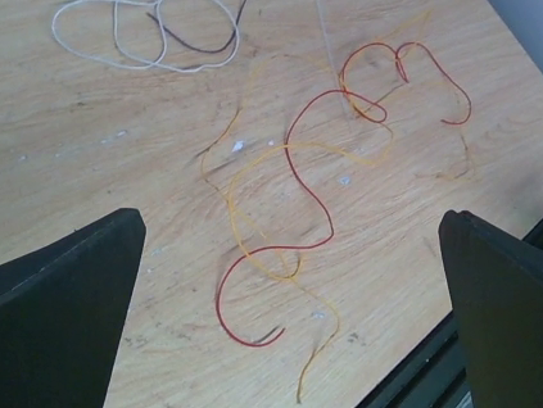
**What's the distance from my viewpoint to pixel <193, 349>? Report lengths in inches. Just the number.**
15.6

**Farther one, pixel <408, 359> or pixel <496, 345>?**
pixel <408, 359>

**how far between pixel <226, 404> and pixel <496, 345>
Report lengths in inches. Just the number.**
12.6

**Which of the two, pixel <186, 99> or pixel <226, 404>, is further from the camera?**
pixel <186, 99>

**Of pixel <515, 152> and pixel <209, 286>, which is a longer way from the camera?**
pixel <515, 152>

